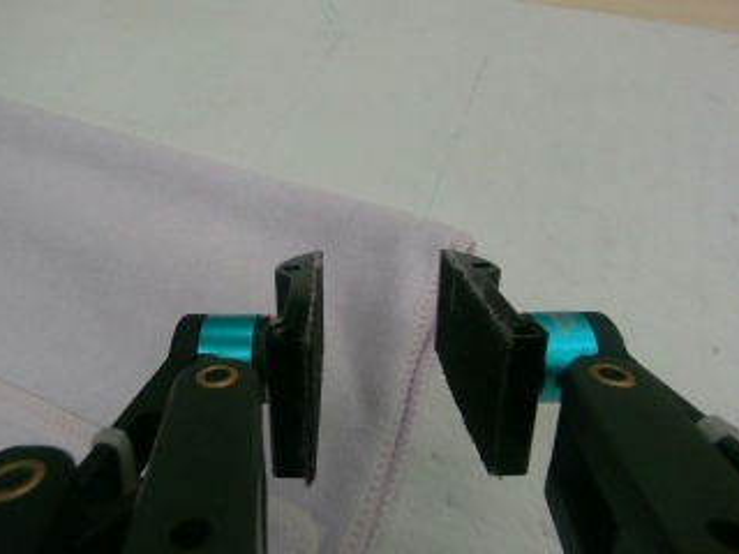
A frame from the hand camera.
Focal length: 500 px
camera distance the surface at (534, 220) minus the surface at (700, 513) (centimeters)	13.1
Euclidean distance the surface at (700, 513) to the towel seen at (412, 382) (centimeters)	10.1
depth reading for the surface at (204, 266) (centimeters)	17.2
